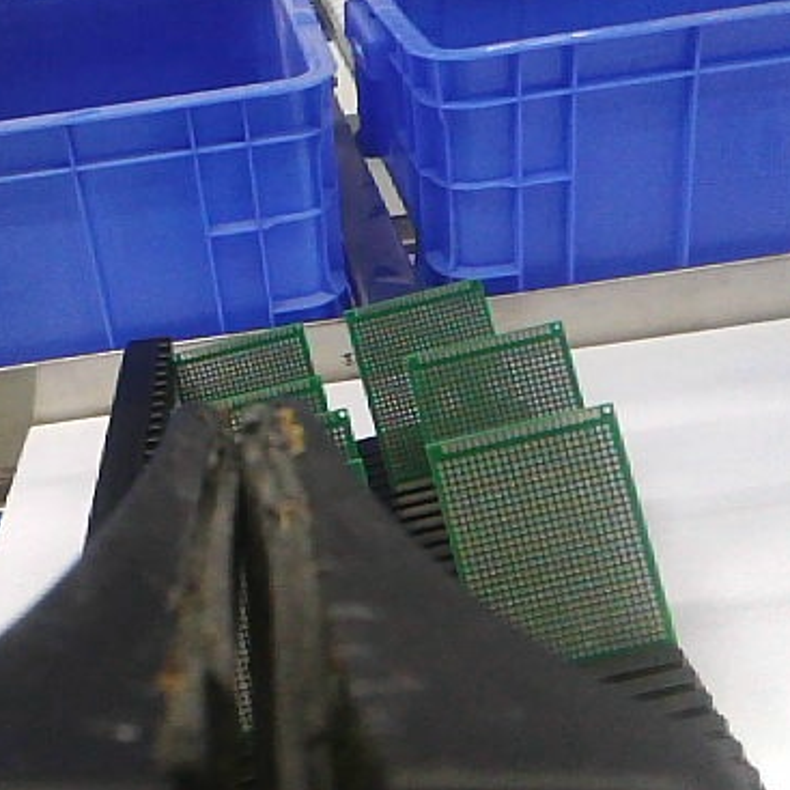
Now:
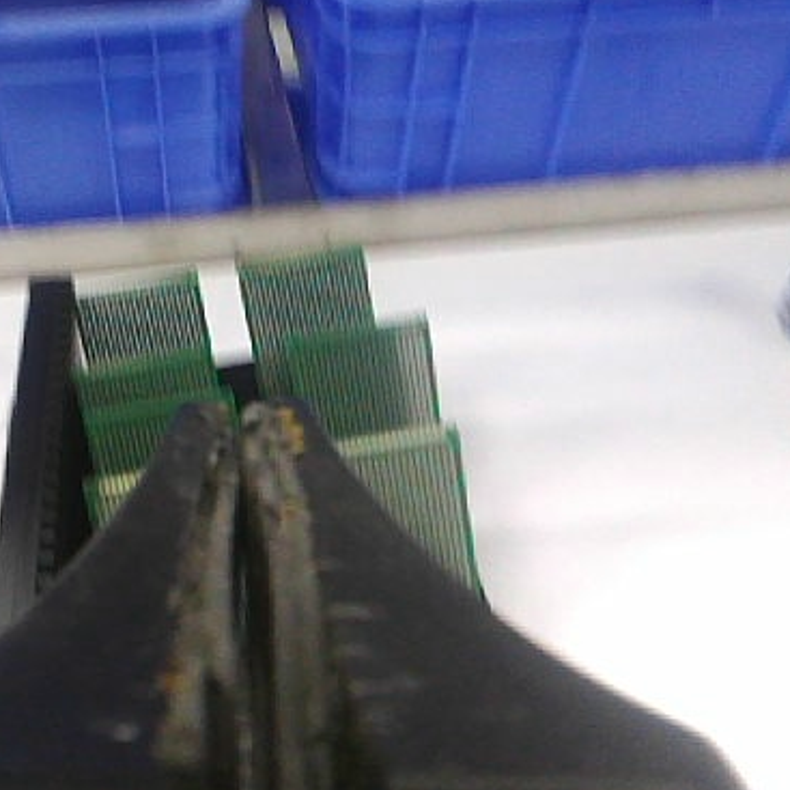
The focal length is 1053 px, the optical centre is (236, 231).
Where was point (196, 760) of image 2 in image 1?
on the gripper
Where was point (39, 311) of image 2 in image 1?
[135, 364]
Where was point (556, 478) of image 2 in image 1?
[748, 543]
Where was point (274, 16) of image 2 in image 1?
[373, 164]
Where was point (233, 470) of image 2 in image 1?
on the gripper
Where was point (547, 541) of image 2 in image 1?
[750, 605]
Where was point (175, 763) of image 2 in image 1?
on the gripper
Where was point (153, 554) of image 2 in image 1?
on the gripper
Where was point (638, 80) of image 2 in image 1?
[763, 140]
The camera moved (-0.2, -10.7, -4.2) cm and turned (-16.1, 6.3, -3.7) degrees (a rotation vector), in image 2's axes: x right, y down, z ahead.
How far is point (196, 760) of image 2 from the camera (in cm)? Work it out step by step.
In image 1: it moves with the camera, so can't triangulate
Estimated depth ≈ 6.1 cm
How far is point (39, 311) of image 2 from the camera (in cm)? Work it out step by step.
In image 1: (135, 364)
Lens distortion: small
Corrected for the turn = (135, 364) rotated by (16.1, -6.3, 3.7) degrees = (16, 55)
Parallax in y = 55 − 311 = -256 px
Pixels from centre = 55 − 231 = -176 px
Depth = (focal length × move down − pixels from centre × move ahead) / parallax = (1053 × (-10.7) − (-176) × (-4.2)) / (-256) = (-11267.1 − 739.2) / (-256) = -12006.3 / (-256) = 46.9 cm
